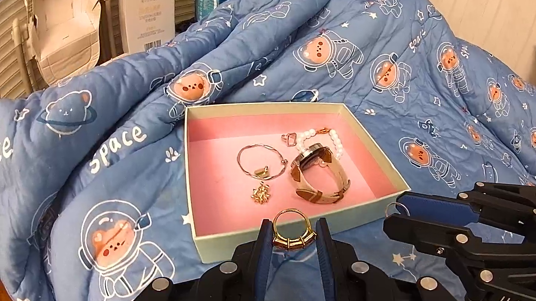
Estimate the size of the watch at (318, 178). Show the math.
Actual size ≈ 6.0 cm
Endpoints: (303, 151), (332, 203)
Size in pixels = √((332 − 303)² + (203 − 151)²) = 60 px
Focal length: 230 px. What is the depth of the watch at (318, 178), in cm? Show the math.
Depth = focal length × actual size ÷ size in pixels = 230 × 6.0 ÷ 60 = 23.0 cm
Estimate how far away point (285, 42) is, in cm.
33.6
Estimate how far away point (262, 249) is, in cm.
9.5
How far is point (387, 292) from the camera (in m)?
0.06
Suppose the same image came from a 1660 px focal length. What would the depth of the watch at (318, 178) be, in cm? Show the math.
Depth = focal length × actual size ÷ size in pixels = 1660 × 6.0 ÷ 60 = 166.0 cm
